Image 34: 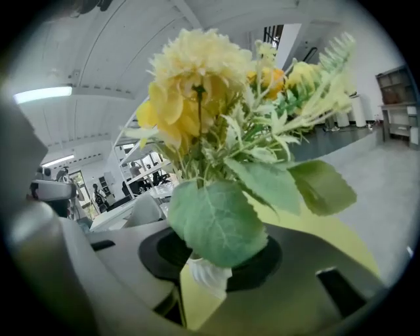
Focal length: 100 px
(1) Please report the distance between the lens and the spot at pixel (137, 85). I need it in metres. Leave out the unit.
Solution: 1.478
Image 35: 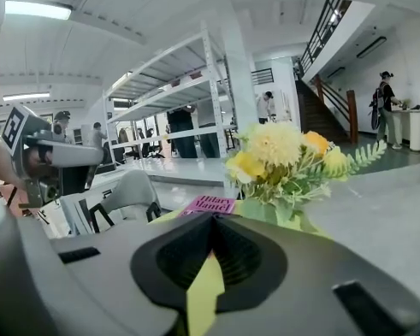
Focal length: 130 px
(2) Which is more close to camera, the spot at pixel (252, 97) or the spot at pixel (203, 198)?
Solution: spot at pixel (203, 198)
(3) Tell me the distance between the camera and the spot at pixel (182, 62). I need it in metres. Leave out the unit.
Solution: 1.181
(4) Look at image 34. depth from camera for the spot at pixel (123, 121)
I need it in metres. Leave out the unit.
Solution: 2.142
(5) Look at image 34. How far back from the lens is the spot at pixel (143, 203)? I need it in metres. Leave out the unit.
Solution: 0.809
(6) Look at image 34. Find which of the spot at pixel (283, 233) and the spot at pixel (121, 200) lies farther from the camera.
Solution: spot at pixel (121, 200)
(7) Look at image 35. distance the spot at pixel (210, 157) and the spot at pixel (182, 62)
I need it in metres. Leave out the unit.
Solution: 1.391
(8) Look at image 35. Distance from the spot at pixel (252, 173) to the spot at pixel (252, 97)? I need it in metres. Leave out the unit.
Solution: 1.333
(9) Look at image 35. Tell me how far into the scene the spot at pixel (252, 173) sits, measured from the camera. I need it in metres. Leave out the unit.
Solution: 0.149
